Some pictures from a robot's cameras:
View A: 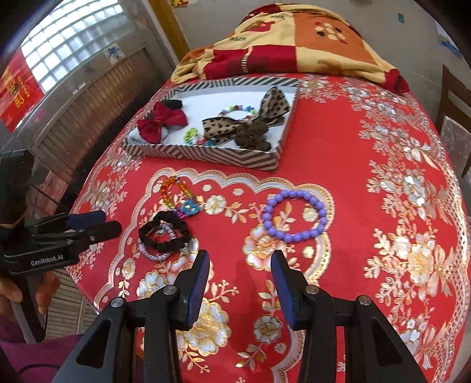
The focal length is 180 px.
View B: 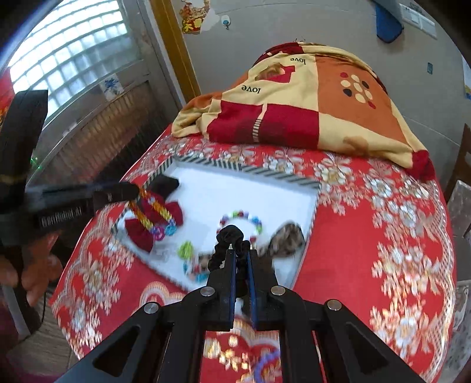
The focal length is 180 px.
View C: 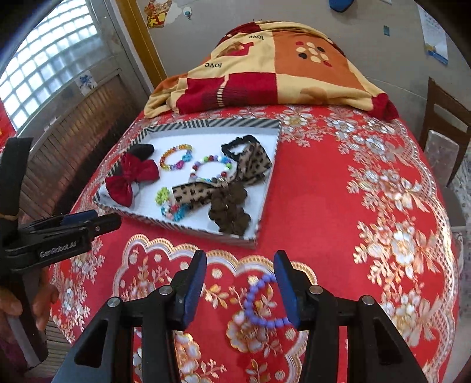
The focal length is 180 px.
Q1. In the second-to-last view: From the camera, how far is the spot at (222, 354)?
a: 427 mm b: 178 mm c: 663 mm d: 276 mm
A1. b

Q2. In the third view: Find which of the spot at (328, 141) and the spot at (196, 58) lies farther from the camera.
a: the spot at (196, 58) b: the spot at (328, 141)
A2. a

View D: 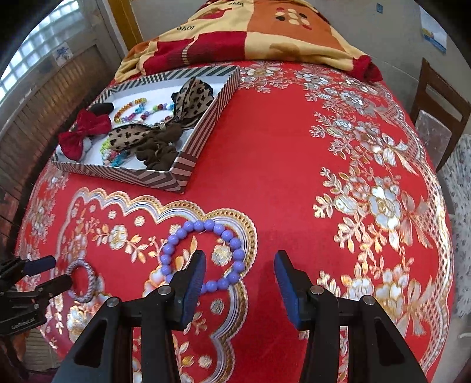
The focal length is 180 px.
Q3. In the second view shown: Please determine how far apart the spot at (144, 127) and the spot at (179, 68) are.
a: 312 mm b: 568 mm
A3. a

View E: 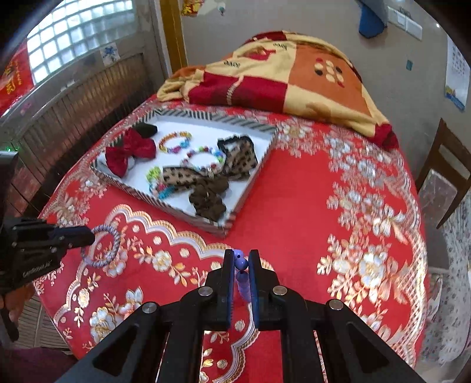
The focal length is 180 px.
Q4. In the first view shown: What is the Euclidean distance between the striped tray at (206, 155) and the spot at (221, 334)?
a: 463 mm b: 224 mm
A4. b

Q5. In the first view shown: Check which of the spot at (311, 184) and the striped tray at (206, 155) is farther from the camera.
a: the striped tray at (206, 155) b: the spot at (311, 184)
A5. a

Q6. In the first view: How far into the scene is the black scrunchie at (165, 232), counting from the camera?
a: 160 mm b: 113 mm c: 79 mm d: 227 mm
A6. d

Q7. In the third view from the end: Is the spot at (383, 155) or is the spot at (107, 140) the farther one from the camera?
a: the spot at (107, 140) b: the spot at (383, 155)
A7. a

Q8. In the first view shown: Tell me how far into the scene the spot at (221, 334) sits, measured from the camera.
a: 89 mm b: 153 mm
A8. b

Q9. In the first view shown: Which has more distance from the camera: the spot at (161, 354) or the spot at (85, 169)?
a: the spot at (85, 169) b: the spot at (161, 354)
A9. a

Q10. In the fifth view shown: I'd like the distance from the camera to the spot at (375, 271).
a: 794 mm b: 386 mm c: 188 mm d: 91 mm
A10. c

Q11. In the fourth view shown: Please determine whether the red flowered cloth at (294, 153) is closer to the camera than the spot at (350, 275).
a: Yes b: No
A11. b

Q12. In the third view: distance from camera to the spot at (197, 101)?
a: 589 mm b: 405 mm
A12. b

